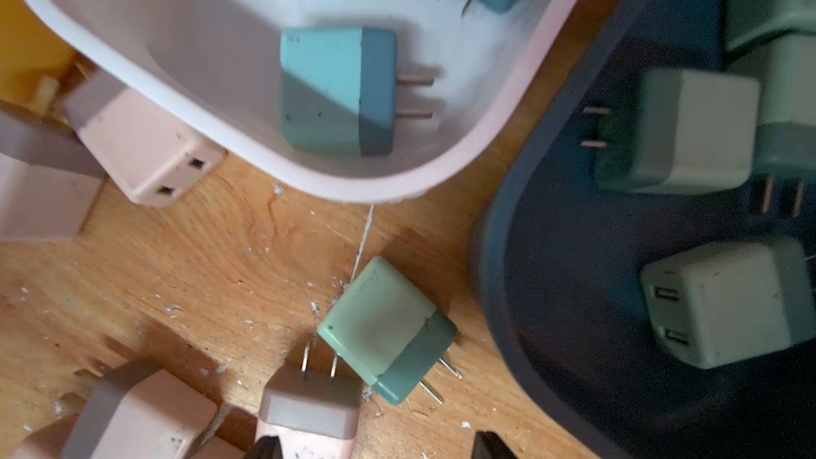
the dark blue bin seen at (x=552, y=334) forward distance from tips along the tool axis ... 2.5 inches
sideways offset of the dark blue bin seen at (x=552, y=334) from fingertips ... 3.2 inches to the right
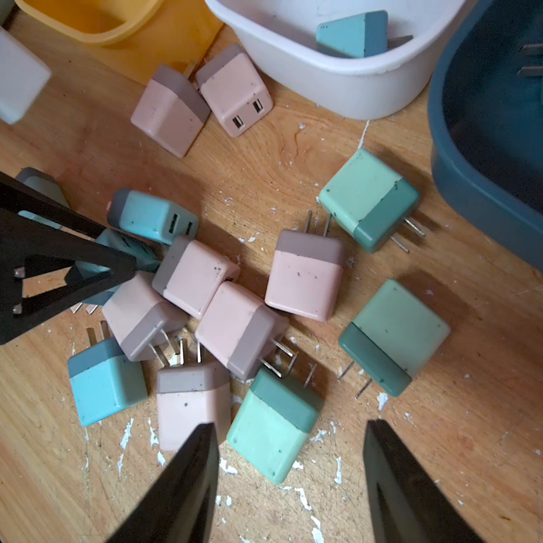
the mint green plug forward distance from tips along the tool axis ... 2.1 inches
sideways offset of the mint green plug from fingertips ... 0.5 inches to the left
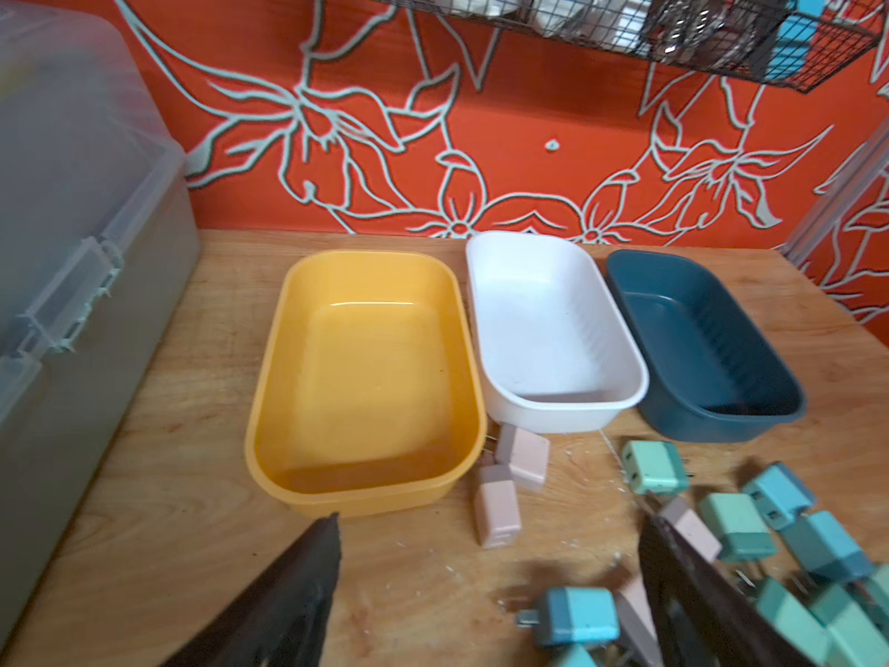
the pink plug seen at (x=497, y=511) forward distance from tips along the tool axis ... 4.7 inches
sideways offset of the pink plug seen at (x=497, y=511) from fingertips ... 0.3 inches to the right
